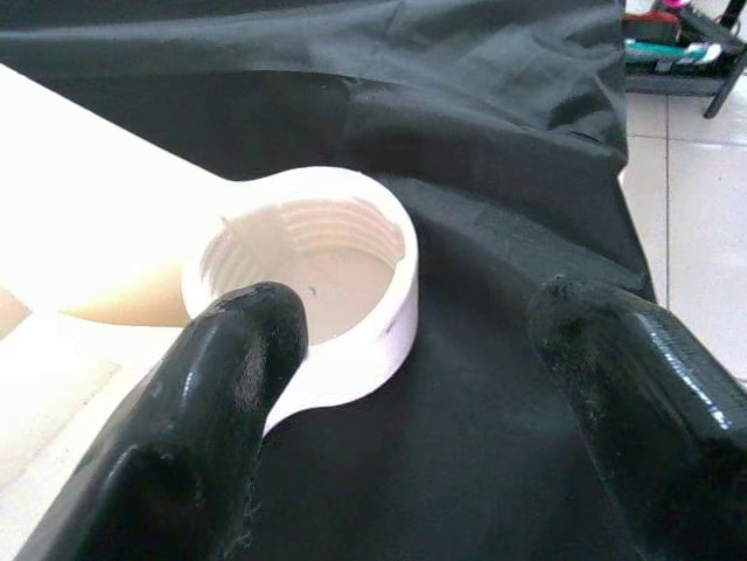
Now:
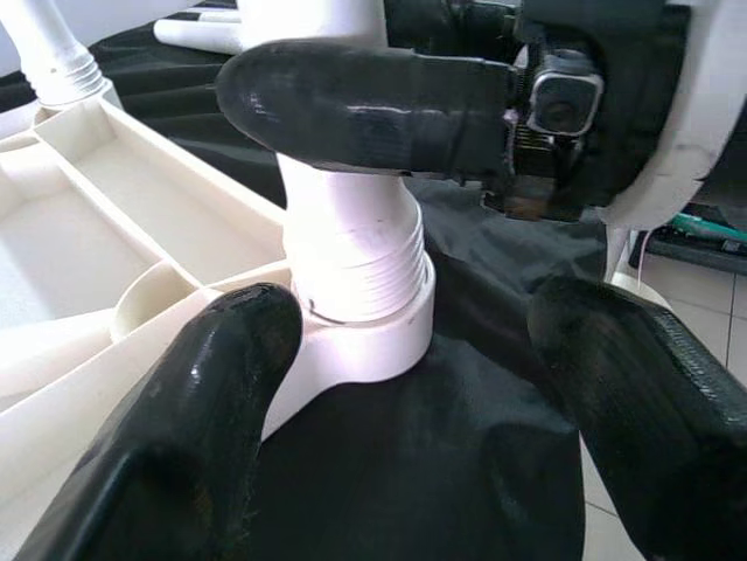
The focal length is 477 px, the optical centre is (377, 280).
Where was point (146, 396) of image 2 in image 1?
on the gripper
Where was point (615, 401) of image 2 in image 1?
on the gripper
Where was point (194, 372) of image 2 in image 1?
on the gripper
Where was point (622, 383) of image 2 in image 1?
on the gripper
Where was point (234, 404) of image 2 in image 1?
on the gripper
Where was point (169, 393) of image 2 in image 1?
on the gripper
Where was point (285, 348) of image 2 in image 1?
on the gripper
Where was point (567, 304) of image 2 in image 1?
on the gripper
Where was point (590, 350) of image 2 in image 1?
on the gripper
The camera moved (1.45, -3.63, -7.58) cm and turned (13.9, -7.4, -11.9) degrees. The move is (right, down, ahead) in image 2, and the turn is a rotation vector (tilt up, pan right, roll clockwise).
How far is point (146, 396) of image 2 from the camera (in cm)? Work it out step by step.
Same point in image 1: it moves with the camera, so can't triangulate
Estimated depth ~ 6.1 cm
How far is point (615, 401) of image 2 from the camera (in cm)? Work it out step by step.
Same point in image 1: it moves with the camera, so can't triangulate
Estimated depth ~ 7.0 cm
